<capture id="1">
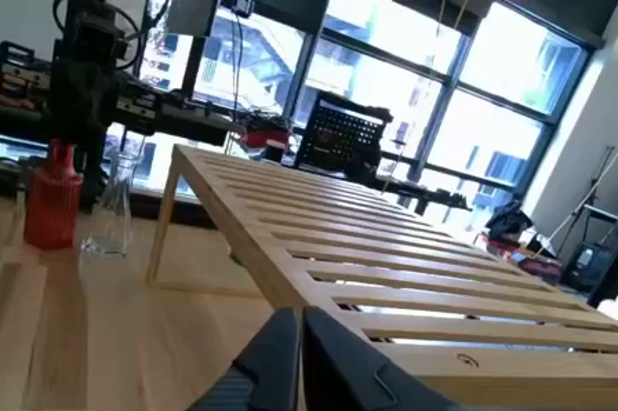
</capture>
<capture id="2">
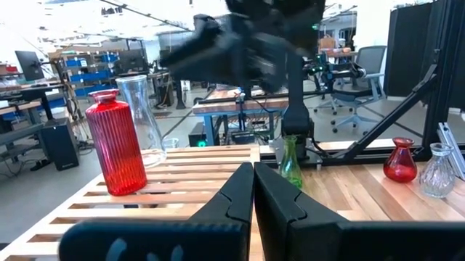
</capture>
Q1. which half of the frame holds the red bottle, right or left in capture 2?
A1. left

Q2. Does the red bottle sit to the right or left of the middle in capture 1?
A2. left

